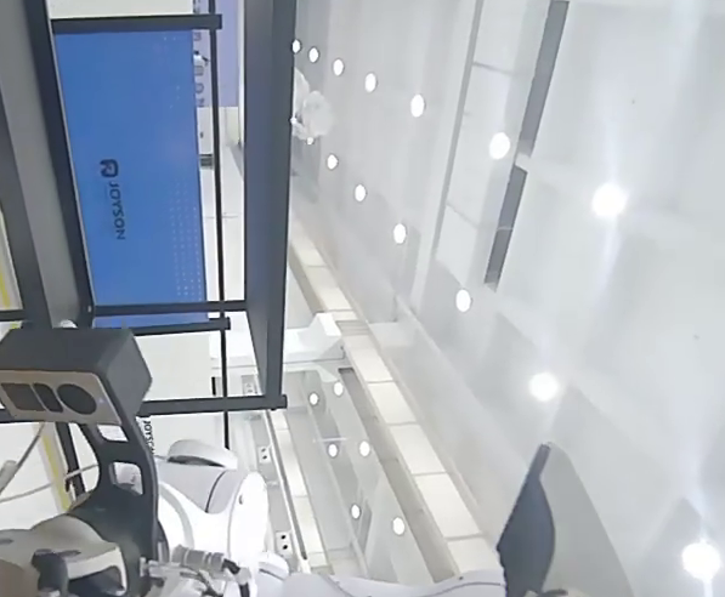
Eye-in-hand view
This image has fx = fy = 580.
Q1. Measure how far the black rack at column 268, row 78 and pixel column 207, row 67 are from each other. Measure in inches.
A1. 87.1

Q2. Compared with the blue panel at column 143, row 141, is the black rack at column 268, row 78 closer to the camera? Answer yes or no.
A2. Yes.

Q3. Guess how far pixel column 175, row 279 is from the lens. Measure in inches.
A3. 123.1

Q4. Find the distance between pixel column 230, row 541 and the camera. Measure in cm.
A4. 32.9

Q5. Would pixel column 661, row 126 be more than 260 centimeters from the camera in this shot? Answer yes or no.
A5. Yes.

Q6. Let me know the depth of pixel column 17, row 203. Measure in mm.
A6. 709

